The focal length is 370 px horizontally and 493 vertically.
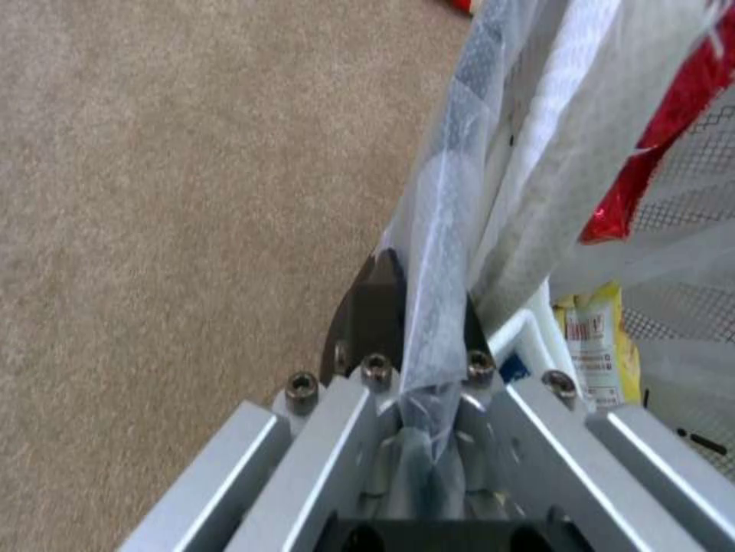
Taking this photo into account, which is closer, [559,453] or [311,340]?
[559,453]

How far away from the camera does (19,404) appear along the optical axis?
28.3cm

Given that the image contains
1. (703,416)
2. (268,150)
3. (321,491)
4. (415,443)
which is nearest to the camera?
(321,491)

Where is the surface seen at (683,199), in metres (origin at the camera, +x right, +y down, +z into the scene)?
(0.148, -0.028, 0.173)

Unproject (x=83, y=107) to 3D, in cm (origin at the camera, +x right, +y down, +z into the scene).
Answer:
(-28.4, -12.9, 37.2)

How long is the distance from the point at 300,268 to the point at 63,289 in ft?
0.66

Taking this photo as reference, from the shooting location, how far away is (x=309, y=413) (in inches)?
3.73

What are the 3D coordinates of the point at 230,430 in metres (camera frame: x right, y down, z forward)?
(-0.028, 0.024, 0.078)

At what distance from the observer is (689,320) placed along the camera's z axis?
0.19 metres

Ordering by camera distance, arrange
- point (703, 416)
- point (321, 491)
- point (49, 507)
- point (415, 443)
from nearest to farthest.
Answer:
point (321, 491) → point (415, 443) → point (703, 416) → point (49, 507)

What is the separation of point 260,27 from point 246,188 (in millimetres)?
179

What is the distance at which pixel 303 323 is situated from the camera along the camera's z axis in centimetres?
36.0

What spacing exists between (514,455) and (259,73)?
0.44m

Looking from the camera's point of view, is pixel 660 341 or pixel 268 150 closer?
pixel 660 341

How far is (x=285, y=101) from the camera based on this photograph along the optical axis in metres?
0.44

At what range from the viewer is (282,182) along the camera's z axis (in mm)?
401

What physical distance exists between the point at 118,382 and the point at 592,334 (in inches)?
13.63

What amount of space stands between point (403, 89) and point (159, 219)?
316mm

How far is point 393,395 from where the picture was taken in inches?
3.82

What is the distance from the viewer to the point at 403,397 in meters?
0.10

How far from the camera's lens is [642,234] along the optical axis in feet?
0.62

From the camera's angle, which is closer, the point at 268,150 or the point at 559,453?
the point at 559,453

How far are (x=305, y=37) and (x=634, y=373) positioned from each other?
444 mm
